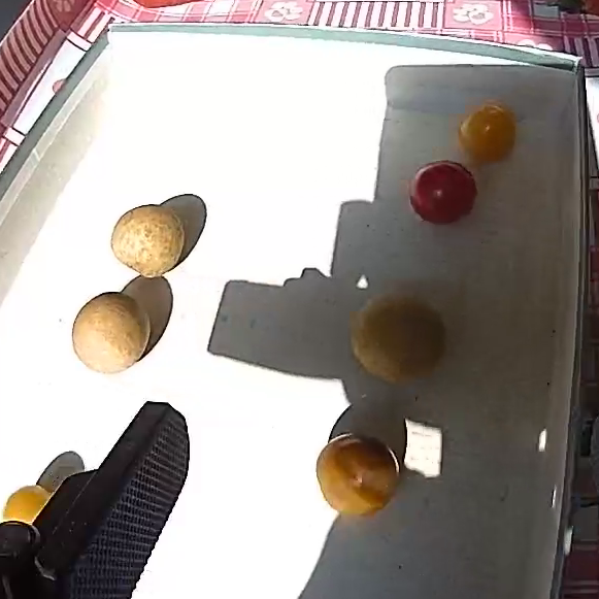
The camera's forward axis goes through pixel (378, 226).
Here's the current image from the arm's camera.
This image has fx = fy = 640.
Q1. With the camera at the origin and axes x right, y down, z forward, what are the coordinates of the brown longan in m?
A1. (0.003, 0.026, 0.174)

